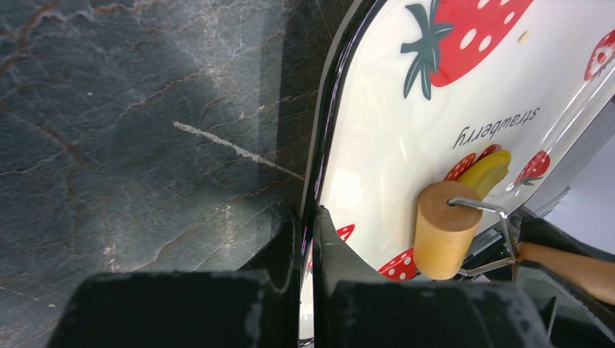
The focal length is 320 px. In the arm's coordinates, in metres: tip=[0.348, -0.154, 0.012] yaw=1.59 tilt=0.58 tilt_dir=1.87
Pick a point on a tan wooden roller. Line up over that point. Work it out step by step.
Tan wooden roller: pixel (588, 272)
Where the gripper would land: (301, 205)
Offset right in the picture ≈ 0.160 m
Offset up in the picture ≈ -0.069 m
Picture right, in the arm's axes = (cos(yaw), sin(yaw)) = (cos(1.59), sin(1.59)) = (-0.019, 1.000)
Picture up, in the arm's axes = (-sin(yaw), cos(yaw)) = (-1.000, -0.019)
Move = offset right * picture right + offset up * picture up = 0.160 * (-0.019, 1.000) + (-0.069) * (-1.000, -0.019) = (0.066, 0.161) m
New position = tip + move = (0.348, -0.154) + (0.066, 0.161) = (0.414, 0.007) m
Distance to move = sqrt(0.066^2 + 0.161^2) = 0.174 m
Lined up before the move (within 0.02 m)? 0.174 >= 0.02, so no
